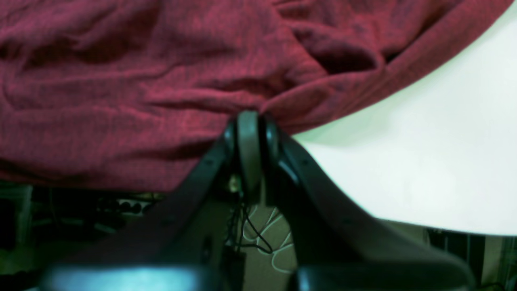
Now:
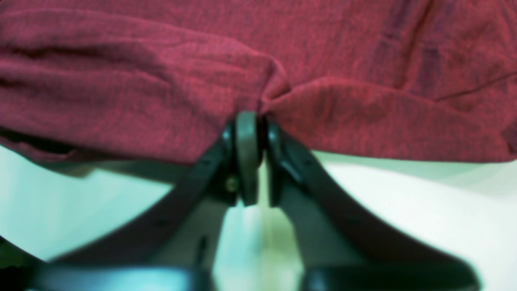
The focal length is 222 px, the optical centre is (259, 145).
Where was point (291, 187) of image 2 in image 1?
on the gripper
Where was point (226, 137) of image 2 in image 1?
on the gripper
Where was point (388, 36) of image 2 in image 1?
out of view
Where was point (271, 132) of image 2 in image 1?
on the gripper
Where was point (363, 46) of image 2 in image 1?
out of view
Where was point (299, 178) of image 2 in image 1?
on the gripper
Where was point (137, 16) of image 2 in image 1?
out of view
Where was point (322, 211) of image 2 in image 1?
on the gripper
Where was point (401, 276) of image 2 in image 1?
on the gripper
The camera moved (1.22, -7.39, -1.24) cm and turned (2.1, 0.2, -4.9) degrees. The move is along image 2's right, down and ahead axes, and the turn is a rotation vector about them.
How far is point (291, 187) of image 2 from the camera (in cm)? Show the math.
Same point in image 1: it moves with the camera, so can't triangulate
Estimated depth ≈ 8.2 cm
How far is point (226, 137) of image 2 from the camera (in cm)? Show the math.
Same point in image 1: it moves with the camera, so can't triangulate
Estimated depth ≈ 9.9 cm
